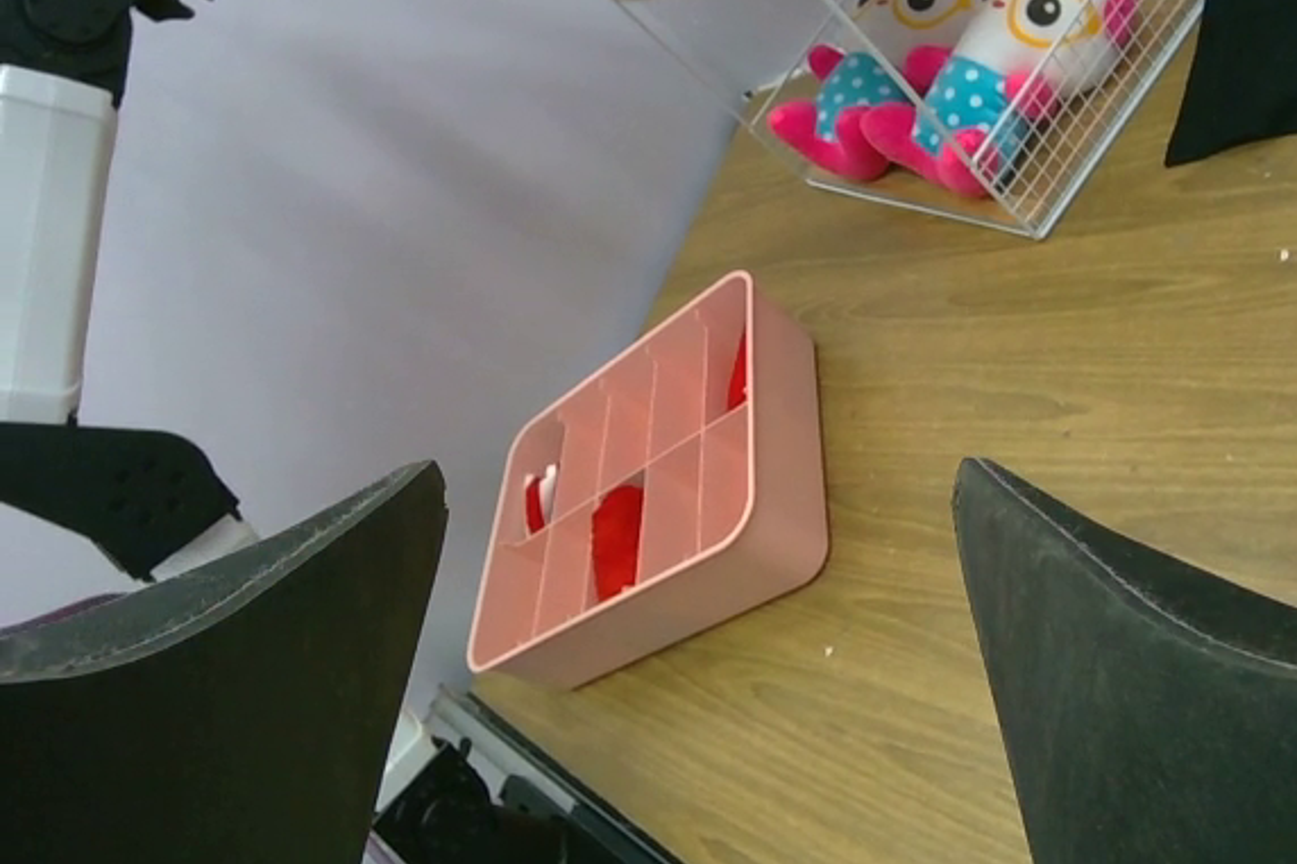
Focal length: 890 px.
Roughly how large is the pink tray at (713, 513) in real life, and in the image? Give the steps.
Real size ≈ 32.9 cm
Opposite edges: (469, 649), (815, 392)
Size in pixels = √((815 - 469)² + (649 - 392)²) = 431 px
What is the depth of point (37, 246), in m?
0.45
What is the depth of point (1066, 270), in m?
0.55
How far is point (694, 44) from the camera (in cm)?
102.8
